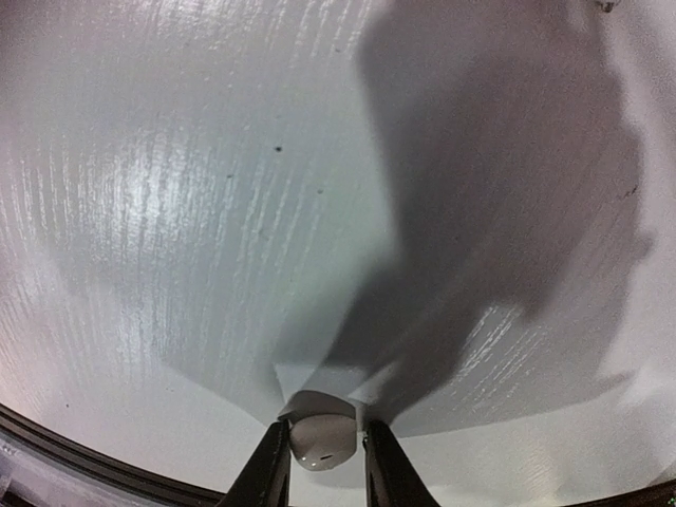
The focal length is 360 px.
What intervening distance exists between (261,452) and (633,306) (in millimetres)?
97

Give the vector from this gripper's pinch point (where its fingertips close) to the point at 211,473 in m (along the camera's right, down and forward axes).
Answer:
(-0.049, 0.038, 0.031)

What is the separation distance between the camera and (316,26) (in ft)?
0.140

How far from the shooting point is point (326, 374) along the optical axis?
0.081 metres

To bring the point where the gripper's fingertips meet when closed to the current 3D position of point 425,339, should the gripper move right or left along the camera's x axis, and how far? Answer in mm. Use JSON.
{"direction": "right", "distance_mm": 20}

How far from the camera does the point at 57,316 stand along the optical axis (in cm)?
7.8

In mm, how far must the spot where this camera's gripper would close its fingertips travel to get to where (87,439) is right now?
119

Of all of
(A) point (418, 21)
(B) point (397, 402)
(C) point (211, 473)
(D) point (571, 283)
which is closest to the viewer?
(A) point (418, 21)

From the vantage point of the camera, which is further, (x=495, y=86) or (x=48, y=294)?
(x=48, y=294)

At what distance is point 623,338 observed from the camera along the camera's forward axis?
7.3 centimetres

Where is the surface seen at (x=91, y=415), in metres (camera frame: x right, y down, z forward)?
(-0.091, 0.062, 0.108)

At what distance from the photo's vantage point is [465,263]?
63 millimetres

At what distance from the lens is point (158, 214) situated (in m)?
0.060

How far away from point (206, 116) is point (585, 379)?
0.114m

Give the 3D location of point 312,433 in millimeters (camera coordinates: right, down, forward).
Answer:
(-4, 45, 83)

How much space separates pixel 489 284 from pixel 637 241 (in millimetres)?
36

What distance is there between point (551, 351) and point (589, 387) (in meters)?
0.030

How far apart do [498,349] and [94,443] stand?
16.6cm

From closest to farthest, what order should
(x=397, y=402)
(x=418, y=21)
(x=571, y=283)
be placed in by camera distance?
(x=418, y=21), (x=571, y=283), (x=397, y=402)

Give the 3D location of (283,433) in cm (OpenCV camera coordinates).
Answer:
(-1.2, 4.6, 8.4)

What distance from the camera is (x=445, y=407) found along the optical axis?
0.088 m

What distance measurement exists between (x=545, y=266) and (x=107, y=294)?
0.094 metres

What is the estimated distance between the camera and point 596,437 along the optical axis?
105mm

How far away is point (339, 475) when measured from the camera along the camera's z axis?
117mm

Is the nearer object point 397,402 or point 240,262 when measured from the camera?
point 240,262

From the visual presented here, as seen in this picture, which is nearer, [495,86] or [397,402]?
[495,86]

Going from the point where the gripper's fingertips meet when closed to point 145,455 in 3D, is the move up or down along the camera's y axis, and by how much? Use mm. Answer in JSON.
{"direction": "down", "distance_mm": 33}
